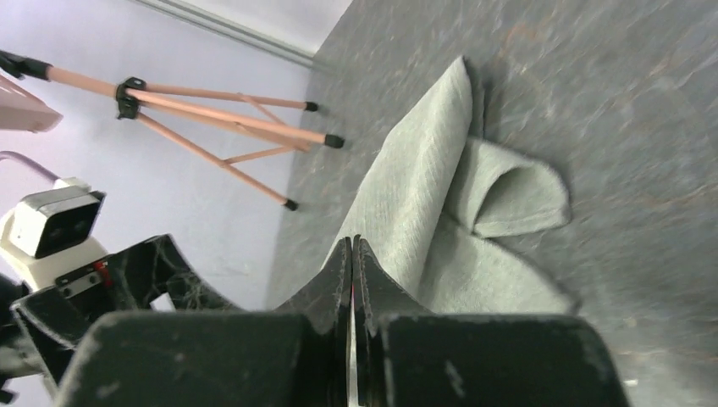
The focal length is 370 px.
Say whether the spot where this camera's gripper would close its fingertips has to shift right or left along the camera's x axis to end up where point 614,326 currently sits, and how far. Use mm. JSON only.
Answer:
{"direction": "right", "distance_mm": 114}

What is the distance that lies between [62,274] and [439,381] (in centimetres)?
31.5

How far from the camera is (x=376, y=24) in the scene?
0.530m

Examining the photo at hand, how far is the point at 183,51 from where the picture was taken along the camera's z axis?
2.677 feet

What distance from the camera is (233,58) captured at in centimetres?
86.0

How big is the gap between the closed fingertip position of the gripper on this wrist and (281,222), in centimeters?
65.2

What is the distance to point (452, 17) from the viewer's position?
34.0 cm

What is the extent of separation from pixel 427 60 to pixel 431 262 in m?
0.206

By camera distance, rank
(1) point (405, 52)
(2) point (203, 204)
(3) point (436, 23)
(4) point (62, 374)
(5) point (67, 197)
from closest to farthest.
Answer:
(4) point (62, 374)
(5) point (67, 197)
(3) point (436, 23)
(1) point (405, 52)
(2) point (203, 204)

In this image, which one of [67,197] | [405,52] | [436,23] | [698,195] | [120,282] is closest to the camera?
[698,195]

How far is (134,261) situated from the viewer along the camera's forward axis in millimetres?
298

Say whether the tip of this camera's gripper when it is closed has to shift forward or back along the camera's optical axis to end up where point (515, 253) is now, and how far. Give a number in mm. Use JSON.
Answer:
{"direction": "forward", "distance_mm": 66}

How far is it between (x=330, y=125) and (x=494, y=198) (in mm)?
422

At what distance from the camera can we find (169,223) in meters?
0.777

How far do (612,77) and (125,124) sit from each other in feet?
2.767

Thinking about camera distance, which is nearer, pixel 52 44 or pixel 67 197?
pixel 67 197

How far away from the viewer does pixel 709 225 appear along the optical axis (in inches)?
5.42

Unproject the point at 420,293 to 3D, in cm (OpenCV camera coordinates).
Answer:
(5.0, 7.0, 28.8)

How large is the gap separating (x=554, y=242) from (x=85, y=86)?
1.974 feet

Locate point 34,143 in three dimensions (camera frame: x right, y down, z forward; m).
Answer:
(-0.614, -0.116, 0.690)

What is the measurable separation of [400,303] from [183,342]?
0.057 meters

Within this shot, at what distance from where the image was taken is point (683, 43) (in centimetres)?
16.0

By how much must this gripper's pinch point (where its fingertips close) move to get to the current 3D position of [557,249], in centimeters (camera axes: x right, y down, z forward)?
(10.7, 0.7, 4.2)

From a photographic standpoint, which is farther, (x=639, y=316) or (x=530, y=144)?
(x=530, y=144)

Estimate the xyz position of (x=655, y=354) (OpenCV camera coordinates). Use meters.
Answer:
(0.118, 0.059, 0.143)

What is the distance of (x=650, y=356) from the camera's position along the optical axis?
0.145 metres

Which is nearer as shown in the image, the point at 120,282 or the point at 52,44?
the point at 120,282
